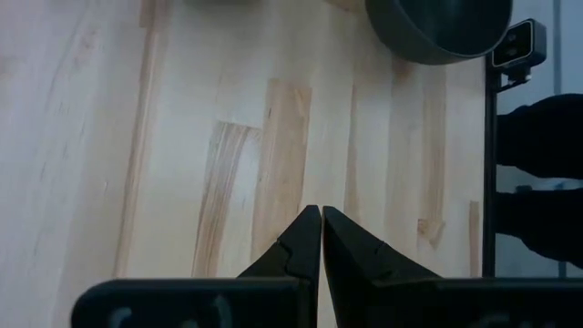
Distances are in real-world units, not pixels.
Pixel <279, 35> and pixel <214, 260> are 20.8 centimeters apart.
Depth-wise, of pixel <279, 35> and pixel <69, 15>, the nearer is pixel <69, 15>.
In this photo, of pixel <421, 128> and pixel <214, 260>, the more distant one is pixel <421, 128>.
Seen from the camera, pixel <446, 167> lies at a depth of 33.2 centimeters.
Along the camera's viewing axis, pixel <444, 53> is 24.5 centimeters out.
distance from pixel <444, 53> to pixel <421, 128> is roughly 9.6 centimeters
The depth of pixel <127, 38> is 23.0 centimeters.
